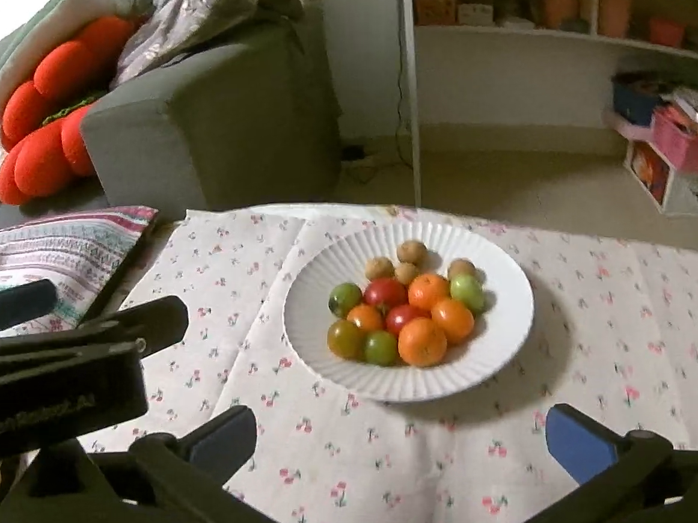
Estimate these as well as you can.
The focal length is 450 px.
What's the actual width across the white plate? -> ~0.209 m
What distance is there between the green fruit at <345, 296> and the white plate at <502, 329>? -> ~0.134 m
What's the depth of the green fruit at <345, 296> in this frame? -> ~0.380 m
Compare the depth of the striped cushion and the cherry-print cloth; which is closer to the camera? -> The cherry-print cloth
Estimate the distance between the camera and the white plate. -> ~0.354 m
